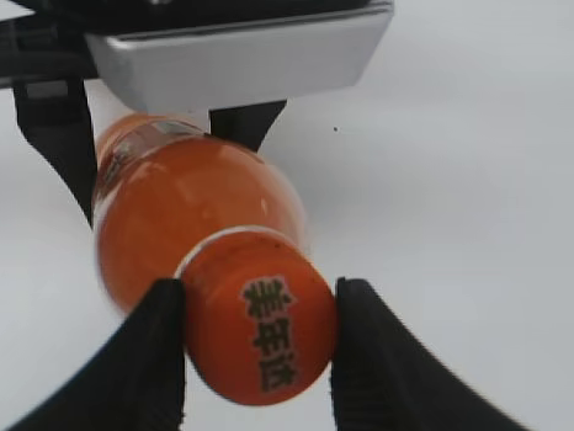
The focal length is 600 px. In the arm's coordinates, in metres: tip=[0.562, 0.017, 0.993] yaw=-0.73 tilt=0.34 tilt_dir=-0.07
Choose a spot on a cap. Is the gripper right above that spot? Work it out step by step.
Cap: at (261, 333)
Going straight down, the gripper lands at: (261, 328)
Error right in the picture ≈ -0.004 m
Error up in the picture ≈ 0.004 m
Picture right, in the arm's axes = (cos(yaw), sin(yaw)) = (cos(-0.73), sin(-0.73)) = (0.745, -0.667)
Picture up, in the arm's axes = (-sin(yaw), cos(yaw)) = (0.667, 0.745)
Move = error right × picture right + error up × picture up = -0.004 × (0.745, -0.667) + 0.004 × (0.667, 0.745) = (0.000, 0.006) m
Target = tip + move = (0.562, 0.017) + (0.000, 0.006) = (0.562, 0.023) m
Length of the move = √(0.000² + 0.006²) = 0.006 m
Lined up (within 0.02 m)? 0.006 < 0.02, so yes
